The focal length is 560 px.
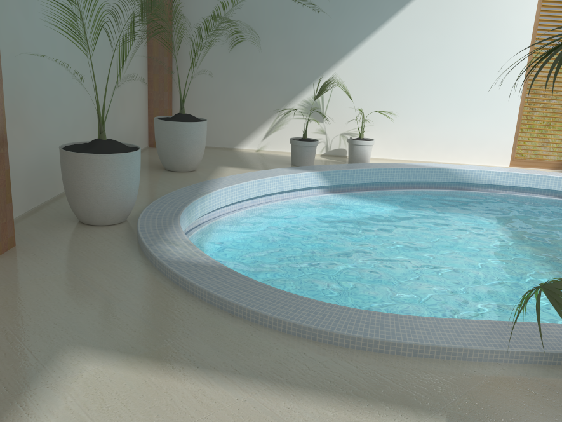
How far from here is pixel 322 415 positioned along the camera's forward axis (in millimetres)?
2441

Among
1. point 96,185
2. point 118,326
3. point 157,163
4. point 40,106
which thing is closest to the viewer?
point 118,326

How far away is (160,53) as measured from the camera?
332 inches

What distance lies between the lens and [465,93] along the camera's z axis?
866cm

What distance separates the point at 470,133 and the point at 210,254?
5.45 m

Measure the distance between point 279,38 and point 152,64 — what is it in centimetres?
194

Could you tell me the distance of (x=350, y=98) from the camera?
877cm

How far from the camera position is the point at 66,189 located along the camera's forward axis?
4.74 m

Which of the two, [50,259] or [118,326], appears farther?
[50,259]

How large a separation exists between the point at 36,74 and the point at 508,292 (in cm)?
448

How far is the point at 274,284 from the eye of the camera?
4.48 m

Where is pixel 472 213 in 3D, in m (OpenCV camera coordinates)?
(2.42, 0.03, 7.05)

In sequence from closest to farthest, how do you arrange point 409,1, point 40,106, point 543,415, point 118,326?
point 543,415
point 118,326
point 40,106
point 409,1

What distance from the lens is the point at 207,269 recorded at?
380 centimetres

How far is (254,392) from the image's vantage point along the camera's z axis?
8.47 feet

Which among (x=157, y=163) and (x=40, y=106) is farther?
(x=157, y=163)

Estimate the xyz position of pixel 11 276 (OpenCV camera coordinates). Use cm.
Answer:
(-176, 43, 372)

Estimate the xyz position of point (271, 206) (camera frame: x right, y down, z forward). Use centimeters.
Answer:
(-11, -6, 681)

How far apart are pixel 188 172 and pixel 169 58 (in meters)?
2.30

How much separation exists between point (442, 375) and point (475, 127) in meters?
6.74

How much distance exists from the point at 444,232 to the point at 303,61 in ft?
12.6

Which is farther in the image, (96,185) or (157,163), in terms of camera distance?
(157,163)

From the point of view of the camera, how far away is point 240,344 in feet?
9.88
